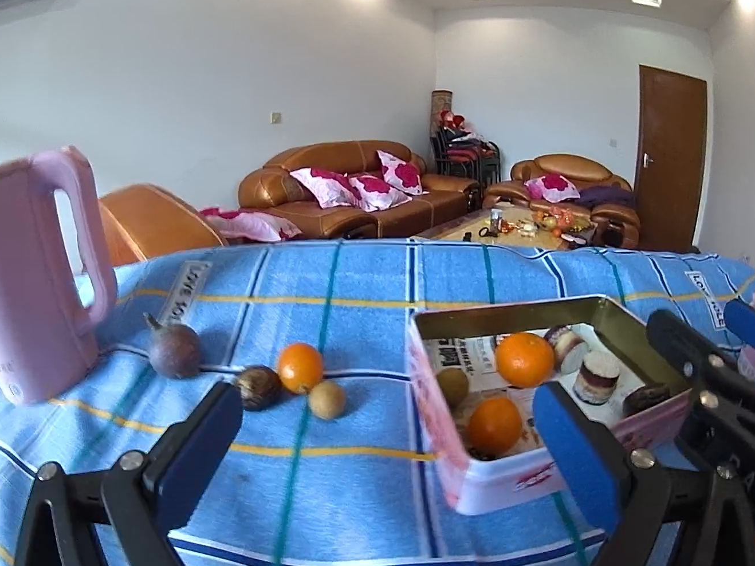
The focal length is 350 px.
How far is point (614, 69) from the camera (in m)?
2.788
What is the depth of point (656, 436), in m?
0.165
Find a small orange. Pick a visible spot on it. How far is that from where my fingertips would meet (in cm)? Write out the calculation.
Where the fingertips would meet: pixel (385, 376), depth: about 13.1 cm
Small orange: pixel (299, 369), depth: about 24.3 cm
Forward = object depth - fingertip depth = 24.3 - 13.1 = 11.2 cm
Right of the fingertips: about -6.2 cm
Down from the fingertips: about 2.6 cm
Total distance = sqrt(forward^2 + right^2 + down^2) = sqrt(11.2^2 + (-6.2)^2 + 2.6^2) = 13.1 cm
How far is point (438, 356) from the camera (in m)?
0.281
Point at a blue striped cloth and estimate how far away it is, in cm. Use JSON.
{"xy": [378, 558], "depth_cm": 13.0}
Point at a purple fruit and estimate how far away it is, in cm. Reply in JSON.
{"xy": [175, 354], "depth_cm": 23.9}
